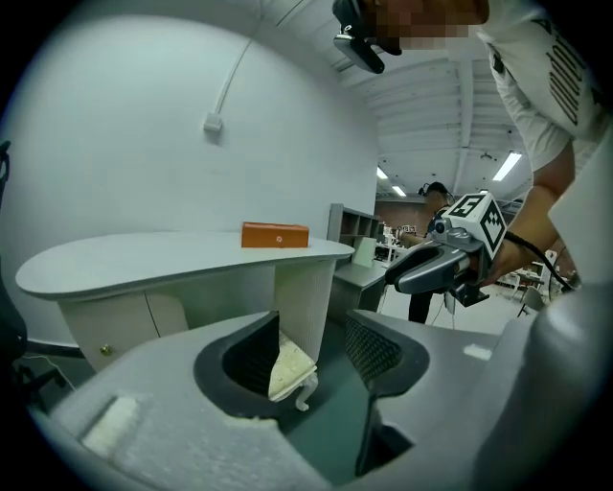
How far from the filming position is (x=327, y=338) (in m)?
1.013

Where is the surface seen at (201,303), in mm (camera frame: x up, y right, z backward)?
(-354, -623, -712)

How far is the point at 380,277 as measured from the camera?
126.4 cm

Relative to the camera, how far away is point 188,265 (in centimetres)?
25.5

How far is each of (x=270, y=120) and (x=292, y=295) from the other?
3.445 feet

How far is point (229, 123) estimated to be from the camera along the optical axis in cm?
61.0

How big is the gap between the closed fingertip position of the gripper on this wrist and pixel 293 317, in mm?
580

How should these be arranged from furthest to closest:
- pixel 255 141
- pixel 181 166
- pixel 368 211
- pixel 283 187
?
pixel 368 211 > pixel 283 187 > pixel 255 141 > pixel 181 166

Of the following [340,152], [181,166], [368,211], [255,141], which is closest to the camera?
[181,166]

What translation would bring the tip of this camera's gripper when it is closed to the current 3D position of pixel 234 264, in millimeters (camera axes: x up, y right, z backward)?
(7, -173, -197)

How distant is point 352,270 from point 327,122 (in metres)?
1.409

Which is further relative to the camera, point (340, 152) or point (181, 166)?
point (340, 152)

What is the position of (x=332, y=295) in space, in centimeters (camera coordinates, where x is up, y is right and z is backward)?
(-47.3, 23.6, -126.1)

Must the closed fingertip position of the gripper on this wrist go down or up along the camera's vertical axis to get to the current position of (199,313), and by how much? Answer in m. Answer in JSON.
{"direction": "down", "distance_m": 0.366}

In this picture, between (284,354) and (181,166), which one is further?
(181,166)

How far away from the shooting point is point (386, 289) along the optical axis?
5.432 ft

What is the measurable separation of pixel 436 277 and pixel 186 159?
966 millimetres

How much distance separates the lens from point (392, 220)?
186.60 inches

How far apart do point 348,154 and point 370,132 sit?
2.385 ft

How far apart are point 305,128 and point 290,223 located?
2.446ft

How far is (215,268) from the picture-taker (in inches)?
10.76

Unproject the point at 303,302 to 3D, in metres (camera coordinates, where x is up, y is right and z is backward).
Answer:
(-0.252, -0.016, -0.595)

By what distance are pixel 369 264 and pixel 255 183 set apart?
4.473 ft

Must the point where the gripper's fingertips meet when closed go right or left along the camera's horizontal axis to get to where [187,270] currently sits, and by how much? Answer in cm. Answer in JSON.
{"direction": "left", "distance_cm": 23.7}

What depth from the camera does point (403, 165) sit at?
9.718 feet

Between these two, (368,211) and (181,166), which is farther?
(368,211)

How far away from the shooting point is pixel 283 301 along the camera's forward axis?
0.624m
